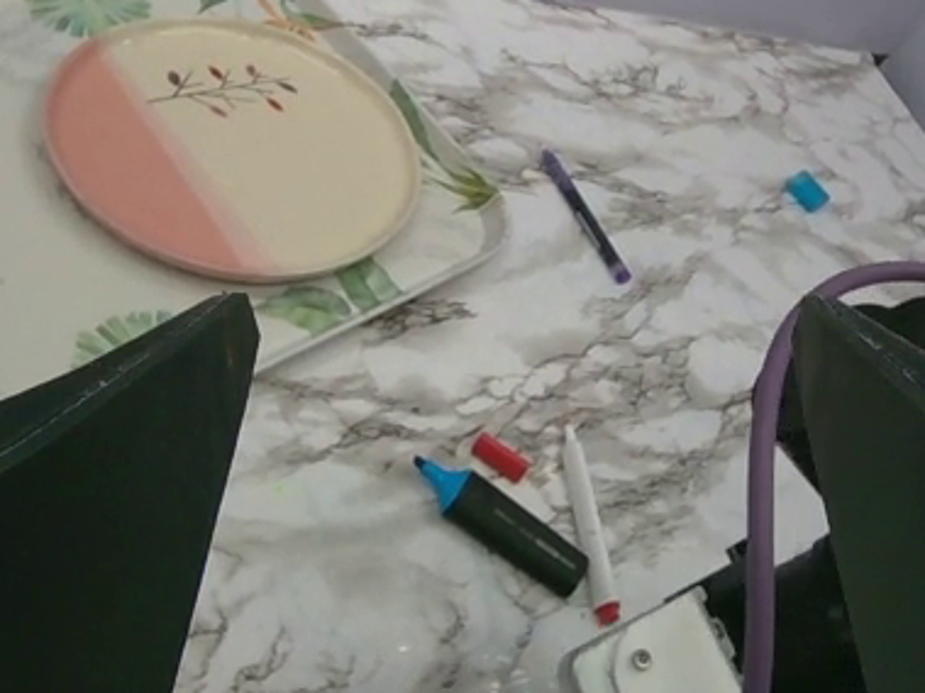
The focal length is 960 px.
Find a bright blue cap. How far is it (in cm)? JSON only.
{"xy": [806, 191], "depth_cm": 77.8}
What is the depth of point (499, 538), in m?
0.46
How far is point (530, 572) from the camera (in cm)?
45.8
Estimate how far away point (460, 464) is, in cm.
48.7
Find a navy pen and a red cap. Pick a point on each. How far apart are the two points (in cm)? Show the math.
Navy pen: pixel (474, 503), depth ≈ 45.8 cm
Red cap: pixel (491, 450), depth ≈ 49.1 cm
Difference across the image ≈ 1.8 cm
Depth difference = 49.1 - 45.8 = 3.3 cm
Distance = √(difference across the image² + depth difference²) = √(1.8² + 3.3²) = 3.8 cm
